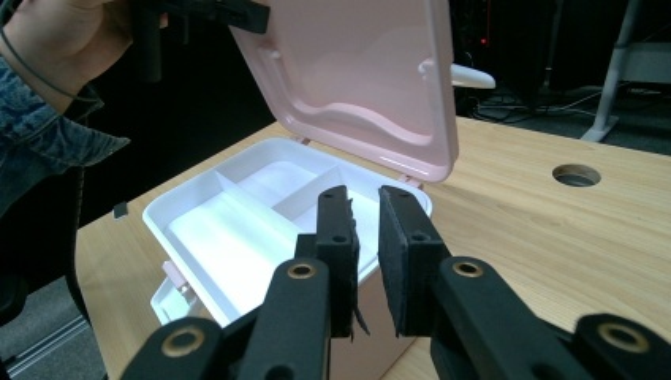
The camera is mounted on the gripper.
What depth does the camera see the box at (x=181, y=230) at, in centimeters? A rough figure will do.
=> 32 cm.
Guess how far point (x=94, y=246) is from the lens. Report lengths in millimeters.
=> 513 mm.
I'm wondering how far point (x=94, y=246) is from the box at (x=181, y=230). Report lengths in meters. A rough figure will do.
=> 0.30 m.
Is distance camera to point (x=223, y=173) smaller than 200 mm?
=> No.
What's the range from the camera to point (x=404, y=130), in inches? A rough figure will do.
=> 10 in.
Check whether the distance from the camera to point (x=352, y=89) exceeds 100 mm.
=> Yes.
